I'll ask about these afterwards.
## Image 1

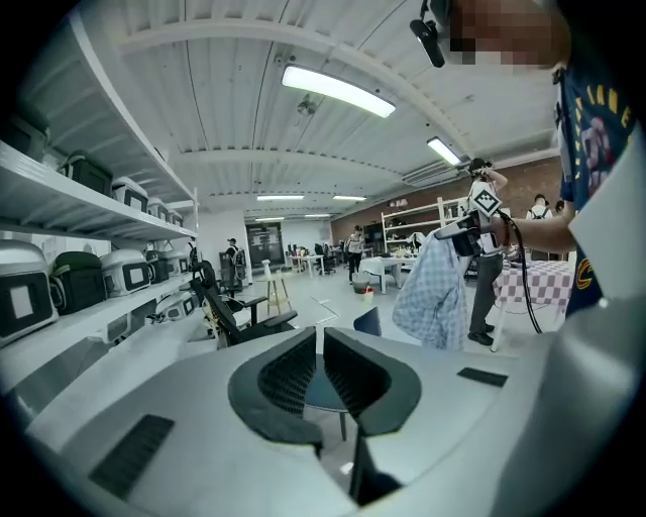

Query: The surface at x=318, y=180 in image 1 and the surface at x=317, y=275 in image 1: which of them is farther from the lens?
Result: The surface at x=317, y=275 in image 1
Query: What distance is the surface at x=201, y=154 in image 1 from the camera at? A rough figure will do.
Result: Around 1.9m
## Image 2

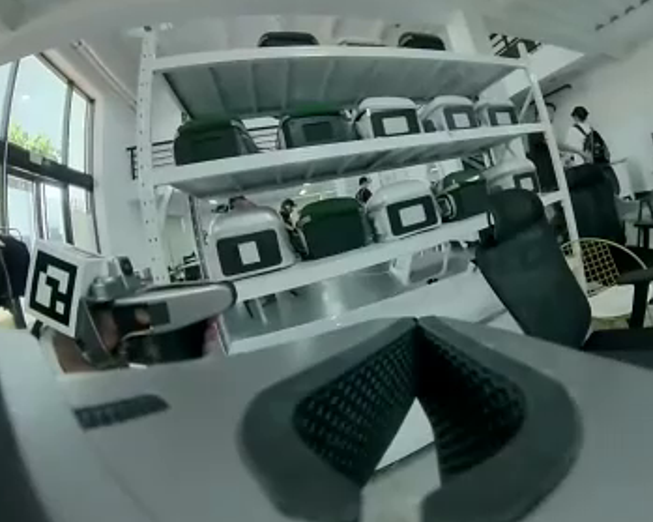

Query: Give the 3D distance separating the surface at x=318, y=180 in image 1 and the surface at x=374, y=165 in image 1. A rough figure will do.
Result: Around 1.5m
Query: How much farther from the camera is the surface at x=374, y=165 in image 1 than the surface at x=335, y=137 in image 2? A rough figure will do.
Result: 2.2m
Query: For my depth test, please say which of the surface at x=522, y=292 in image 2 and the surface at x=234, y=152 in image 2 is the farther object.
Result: The surface at x=234, y=152 in image 2
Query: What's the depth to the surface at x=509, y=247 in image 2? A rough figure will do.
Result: Around 0.8m
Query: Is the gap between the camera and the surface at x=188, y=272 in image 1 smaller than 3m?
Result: Yes
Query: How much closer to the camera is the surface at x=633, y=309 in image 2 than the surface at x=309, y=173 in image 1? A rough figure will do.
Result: 2.8m
